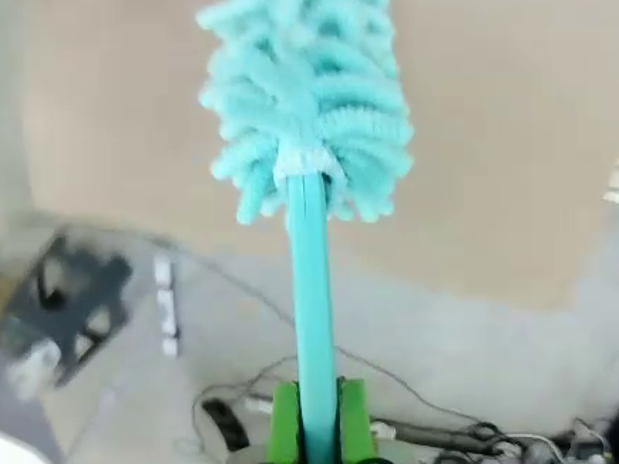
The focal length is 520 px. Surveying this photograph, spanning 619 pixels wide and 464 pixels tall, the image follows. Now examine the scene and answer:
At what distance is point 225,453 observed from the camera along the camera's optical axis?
2.176 metres

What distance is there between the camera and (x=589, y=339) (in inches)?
59.53

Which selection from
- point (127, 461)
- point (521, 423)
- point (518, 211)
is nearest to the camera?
point (518, 211)

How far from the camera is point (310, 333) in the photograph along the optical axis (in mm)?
129

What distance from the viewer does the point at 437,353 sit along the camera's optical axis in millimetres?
1654

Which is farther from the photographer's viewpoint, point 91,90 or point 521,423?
point 521,423

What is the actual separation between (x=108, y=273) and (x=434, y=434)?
4.414 feet

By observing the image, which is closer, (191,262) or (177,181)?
(177,181)

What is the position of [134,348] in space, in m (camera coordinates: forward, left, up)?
(1.951, 0.698, -0.459)

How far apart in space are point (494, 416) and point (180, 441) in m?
1.408

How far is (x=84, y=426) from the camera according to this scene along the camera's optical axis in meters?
2.365

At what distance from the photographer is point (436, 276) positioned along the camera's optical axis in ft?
1.645

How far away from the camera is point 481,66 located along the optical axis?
0.394 m

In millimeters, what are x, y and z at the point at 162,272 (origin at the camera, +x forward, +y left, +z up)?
(1706, 497, -135)

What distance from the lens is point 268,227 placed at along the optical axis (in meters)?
0.508

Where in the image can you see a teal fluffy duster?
(303, 71)

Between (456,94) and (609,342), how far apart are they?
148.1 centimetres

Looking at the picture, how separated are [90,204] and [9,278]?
69.84 inches
